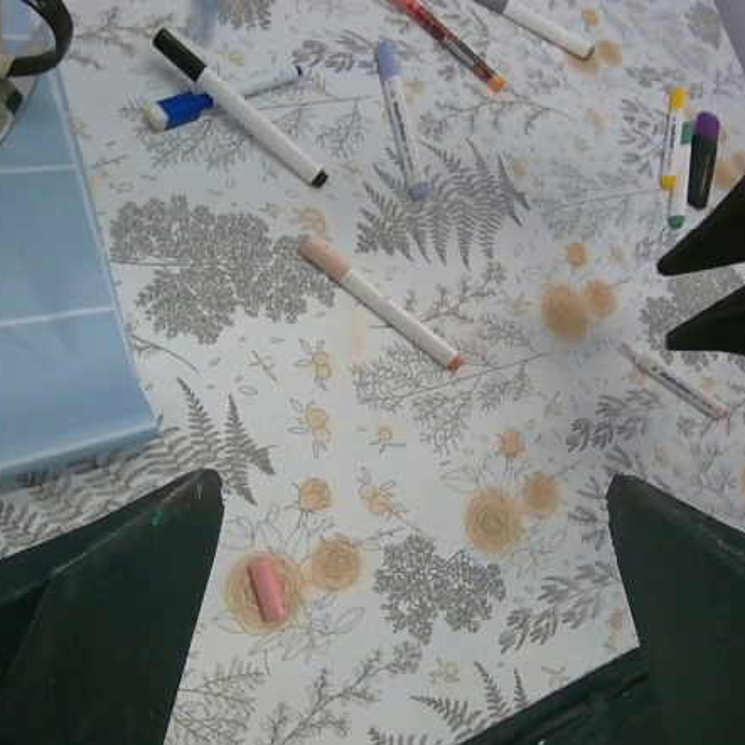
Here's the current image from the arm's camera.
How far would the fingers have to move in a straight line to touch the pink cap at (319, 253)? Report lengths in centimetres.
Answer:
The fingertips are 28.2cm from the pink cap at (319, 253).
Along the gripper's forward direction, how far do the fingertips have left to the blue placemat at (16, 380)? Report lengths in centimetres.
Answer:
12.8cm or so.
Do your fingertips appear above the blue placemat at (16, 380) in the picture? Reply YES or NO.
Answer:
NO.
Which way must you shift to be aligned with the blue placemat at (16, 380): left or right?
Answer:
Confirmed: left.
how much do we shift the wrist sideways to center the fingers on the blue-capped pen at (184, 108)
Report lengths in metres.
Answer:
For the blue-capped pen at (184, 108): 0.138m left.
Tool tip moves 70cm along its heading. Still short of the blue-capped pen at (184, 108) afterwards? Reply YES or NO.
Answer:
NO
